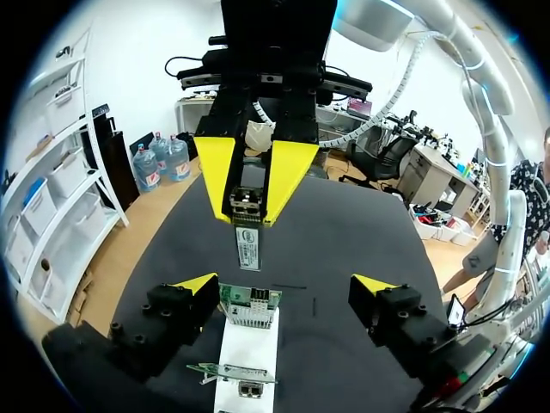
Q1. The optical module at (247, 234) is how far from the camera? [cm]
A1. 8.8 cm.

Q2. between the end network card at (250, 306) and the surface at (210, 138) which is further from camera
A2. The end network card at (250, 306).

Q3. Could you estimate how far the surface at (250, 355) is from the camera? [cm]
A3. 19.2 cm.

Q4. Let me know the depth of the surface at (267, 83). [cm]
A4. 10.1 cm.

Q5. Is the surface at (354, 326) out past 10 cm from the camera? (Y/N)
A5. Y.

